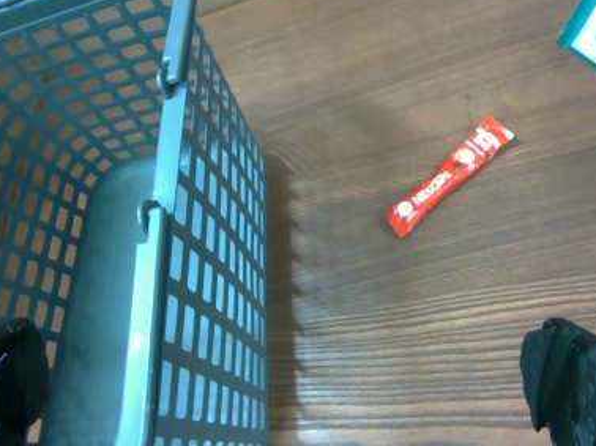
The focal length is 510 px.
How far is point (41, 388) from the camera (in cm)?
9.6
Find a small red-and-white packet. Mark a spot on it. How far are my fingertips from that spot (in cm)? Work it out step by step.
Where the fingertips would meet: at (287, 345), depth ≈ 9.5 cm
Small red-and-white packet: at (489, 137), depth ≈ 52.2 cm
Forward = object depth − fingertip depth = 52.2 − 9.5 = 42.7 cm
Right of the fingertips ≈ 20.2 cm
Down from the fingertips ≈ -6.1 cm
Distance = √(forward² + right² + down²) = √(42.7² + 20.2² + (-6.1)²) = 47.6 cm
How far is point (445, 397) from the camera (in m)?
0.431
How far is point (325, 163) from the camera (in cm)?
58.9
